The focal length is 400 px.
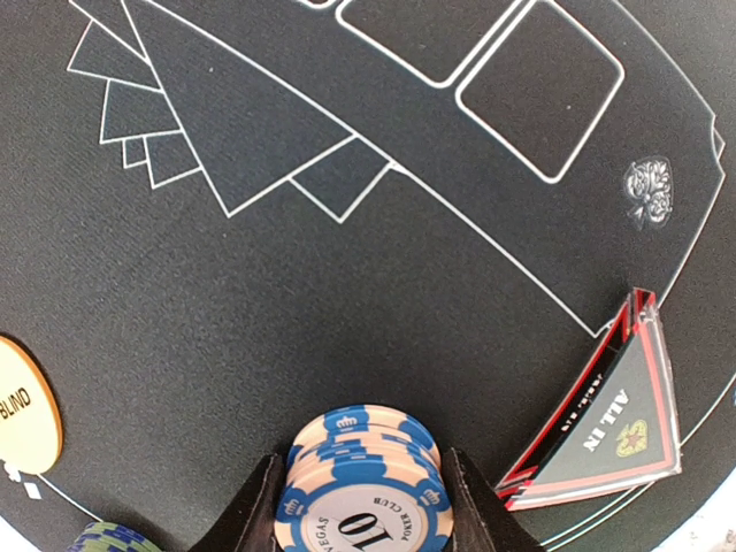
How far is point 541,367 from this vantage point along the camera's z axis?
0.304ft

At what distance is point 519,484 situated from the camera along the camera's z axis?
92 mm

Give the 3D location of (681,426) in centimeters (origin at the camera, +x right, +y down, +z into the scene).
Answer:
(11.1, 5.2, 9.7)

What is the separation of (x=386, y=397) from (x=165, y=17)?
4.46 inches

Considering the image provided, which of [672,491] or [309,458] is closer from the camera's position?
[309,458]

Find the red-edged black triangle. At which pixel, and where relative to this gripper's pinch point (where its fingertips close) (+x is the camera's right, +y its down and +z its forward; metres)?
(610, 420), offset (0.066, -0.013, -0.007)

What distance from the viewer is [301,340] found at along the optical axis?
0.297 feet

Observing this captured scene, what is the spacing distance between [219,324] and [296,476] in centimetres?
3.9

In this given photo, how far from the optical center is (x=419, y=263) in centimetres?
8.9

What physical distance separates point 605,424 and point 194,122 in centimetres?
12.9

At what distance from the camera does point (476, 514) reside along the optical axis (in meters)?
0.064

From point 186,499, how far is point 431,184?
109 millimetres

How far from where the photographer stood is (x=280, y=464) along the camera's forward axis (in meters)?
0.088

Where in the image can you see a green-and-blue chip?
[109,538]

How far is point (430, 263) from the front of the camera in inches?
3.51

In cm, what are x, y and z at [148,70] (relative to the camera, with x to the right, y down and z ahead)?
(-5.3, -5.2, 8.2)

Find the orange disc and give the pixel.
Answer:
[17, 420]

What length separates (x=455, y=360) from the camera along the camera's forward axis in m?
0.092
